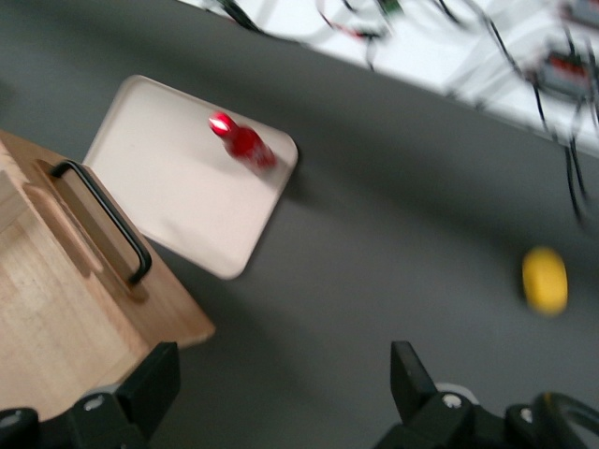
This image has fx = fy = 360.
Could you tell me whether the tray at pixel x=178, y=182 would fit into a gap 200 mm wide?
no
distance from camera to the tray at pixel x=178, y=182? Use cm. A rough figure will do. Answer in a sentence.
Looking through the camera, the tray at pixel x=178, y=182 is about 66 cm away.
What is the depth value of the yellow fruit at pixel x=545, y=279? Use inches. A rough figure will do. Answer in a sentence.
The yellow fruit at pixel x=545, y=279 sits 20 in from the camera.
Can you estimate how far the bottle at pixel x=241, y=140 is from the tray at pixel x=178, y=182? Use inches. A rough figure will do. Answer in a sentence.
Measured point to point, the tray at pixel x=178, y=182 and the bottle at pixel x=241, y=140 are 9 in apart.
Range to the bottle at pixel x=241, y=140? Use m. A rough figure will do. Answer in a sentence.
The distance between the lens and the bottle at pixel x=241, y=140 is 0.50 m.
